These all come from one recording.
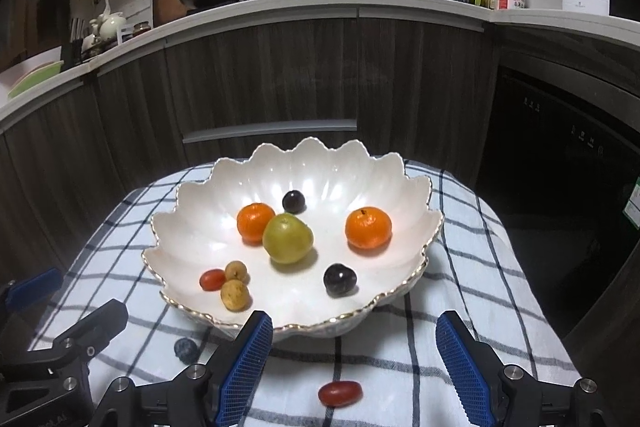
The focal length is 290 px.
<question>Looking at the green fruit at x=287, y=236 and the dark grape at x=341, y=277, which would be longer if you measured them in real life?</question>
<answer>the green fruit</answer>
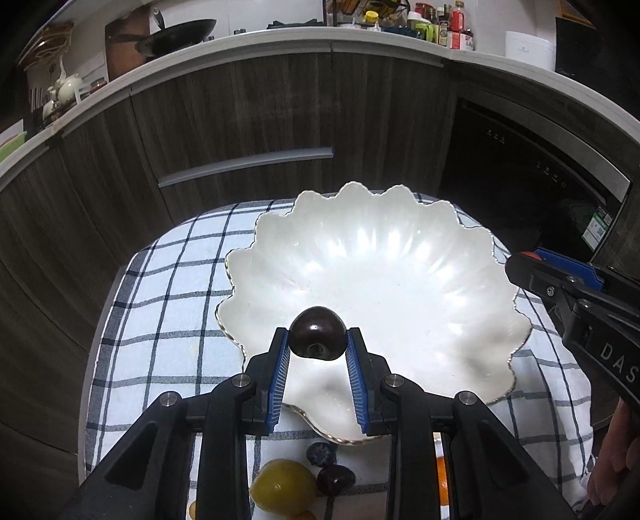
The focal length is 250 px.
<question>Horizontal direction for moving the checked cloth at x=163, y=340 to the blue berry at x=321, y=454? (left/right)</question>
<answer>right</answer>
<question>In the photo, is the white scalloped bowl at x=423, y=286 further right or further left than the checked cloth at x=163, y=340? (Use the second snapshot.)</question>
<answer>right</answer>
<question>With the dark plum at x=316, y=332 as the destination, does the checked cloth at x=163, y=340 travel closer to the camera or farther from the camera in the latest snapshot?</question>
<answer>closer</answer>
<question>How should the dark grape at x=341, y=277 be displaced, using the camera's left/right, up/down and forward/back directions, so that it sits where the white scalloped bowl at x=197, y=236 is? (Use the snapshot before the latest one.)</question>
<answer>16.2cm left, 3.4cm up, 4.6cm forward</answer>
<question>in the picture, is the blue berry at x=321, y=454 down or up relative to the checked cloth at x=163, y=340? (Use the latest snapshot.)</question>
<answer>down</answer>
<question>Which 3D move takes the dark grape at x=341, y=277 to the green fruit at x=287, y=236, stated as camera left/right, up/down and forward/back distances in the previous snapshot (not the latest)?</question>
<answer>4.8cm left, 3.4cm up, 1.4cm forward</answer>
